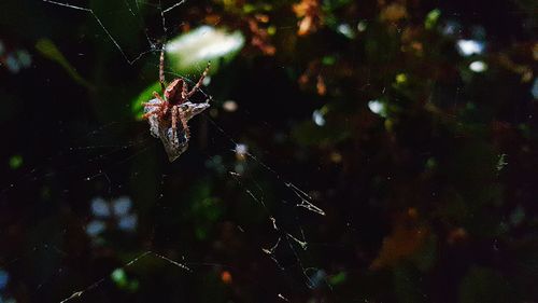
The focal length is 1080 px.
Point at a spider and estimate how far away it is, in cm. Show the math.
Location: (174, 102)
Endpoints: (164, 46), (171, 140)
Size in pixels = √((171 - 164)² + (140 - 46)²) = 94 px
True size ≈ 2.3 cm
Depth = focal length × true size / size in pixels = 1080 × 2.3 / 94 = 26.4 cm
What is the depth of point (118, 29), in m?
0.231
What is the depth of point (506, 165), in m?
0.243
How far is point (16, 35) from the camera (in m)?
0.229
